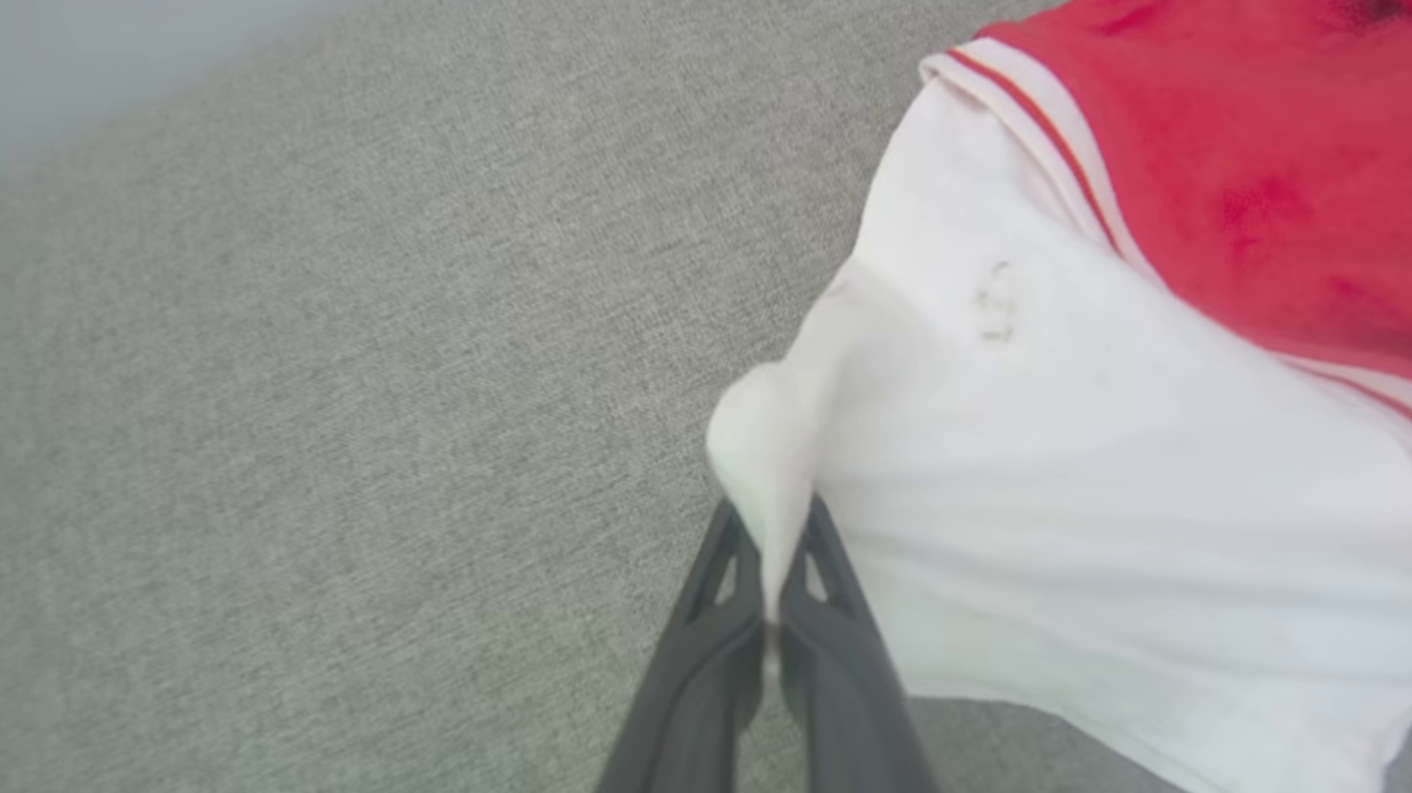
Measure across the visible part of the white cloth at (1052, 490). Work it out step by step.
Real size ≈ 13.3 cm
Opposite edges: (816, 305), (1392, 757)
Size in pixels = √((1392 − 816)² + (757 − 305)²) = 732 px
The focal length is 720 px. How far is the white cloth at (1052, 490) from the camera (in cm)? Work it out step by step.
Depth = focal length × real size / size in pixels = 720 × 13.3 / 732 = 13.1 cm
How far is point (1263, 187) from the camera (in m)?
0.15
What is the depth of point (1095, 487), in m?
0.13
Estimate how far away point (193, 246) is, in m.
0.17
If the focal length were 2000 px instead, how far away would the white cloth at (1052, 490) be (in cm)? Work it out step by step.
Depth = focal length × real size / size in pixels = 2000 × 13.3 / 732 = 36.3 cm
